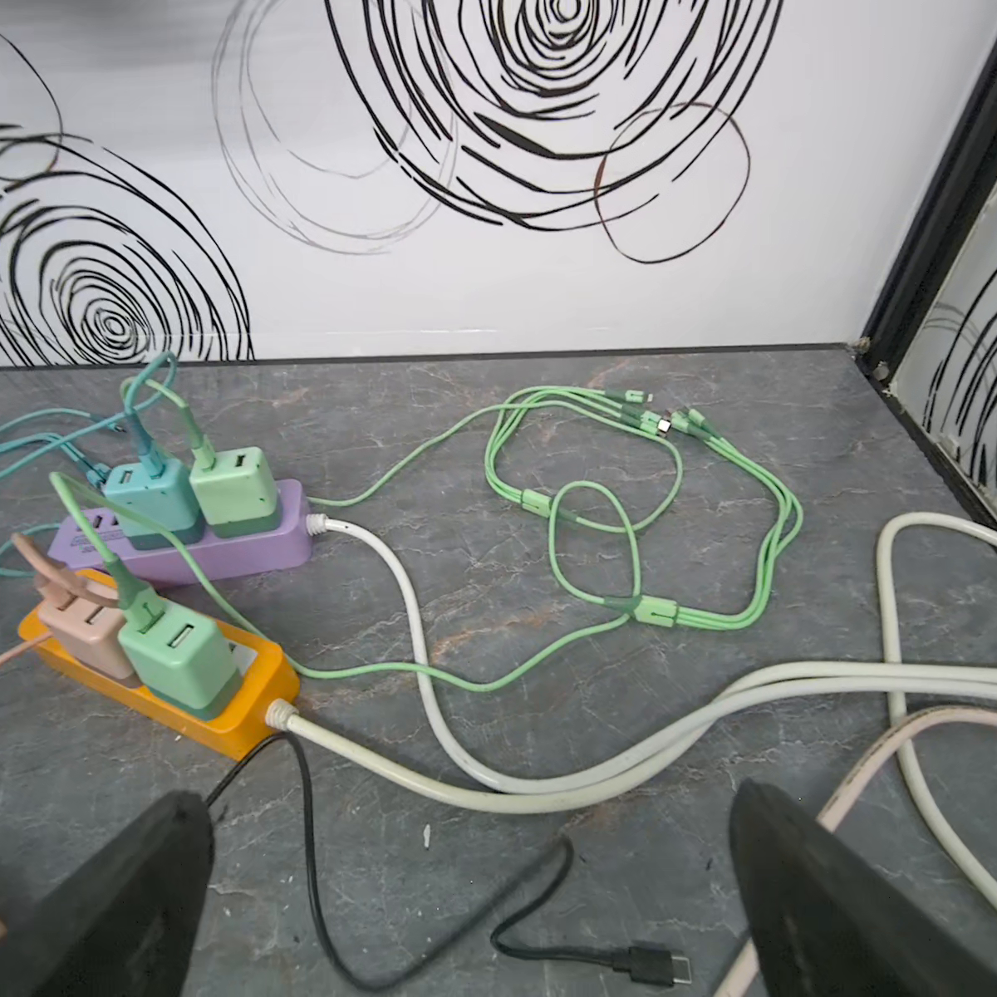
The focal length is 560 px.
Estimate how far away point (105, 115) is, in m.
0.47
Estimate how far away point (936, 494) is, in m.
0.37
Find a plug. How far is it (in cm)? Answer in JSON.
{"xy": [233, 486], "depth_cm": 32.5}
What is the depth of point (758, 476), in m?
0.40
